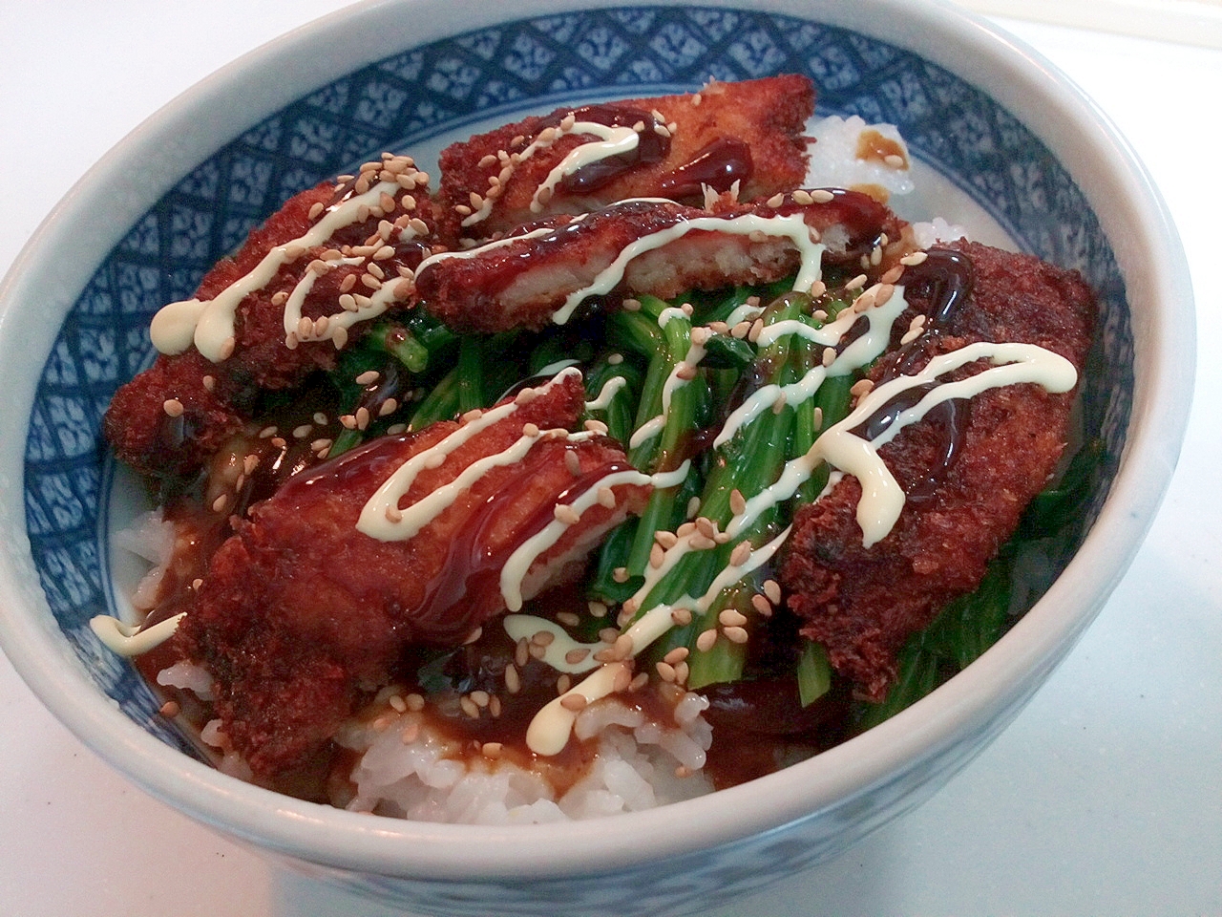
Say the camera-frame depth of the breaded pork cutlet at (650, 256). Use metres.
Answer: 0.186 metres from the camera.
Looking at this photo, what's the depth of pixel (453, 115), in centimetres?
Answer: The depth is 23.2 centimetres.
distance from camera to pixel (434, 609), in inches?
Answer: 6.4 inches, roughly.
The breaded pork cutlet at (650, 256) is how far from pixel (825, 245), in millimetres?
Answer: About 27 millimetres, straight-line.
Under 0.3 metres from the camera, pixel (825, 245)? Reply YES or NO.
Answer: YES
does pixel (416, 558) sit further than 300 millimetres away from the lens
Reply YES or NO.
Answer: NO
